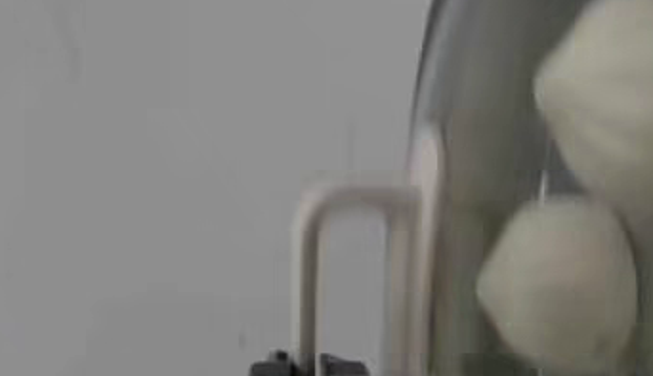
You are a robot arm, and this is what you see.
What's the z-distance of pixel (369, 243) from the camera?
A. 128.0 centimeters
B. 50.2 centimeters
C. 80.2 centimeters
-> B.
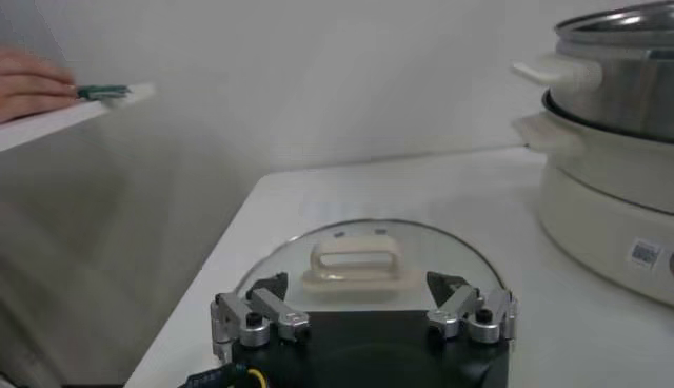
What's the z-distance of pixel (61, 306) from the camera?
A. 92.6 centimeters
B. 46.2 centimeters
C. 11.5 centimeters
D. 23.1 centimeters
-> A.
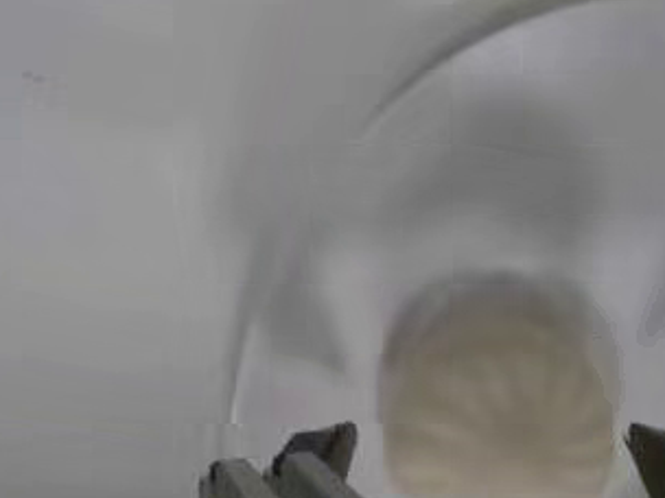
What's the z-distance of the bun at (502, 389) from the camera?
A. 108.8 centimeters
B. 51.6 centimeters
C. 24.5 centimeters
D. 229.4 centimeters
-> C.
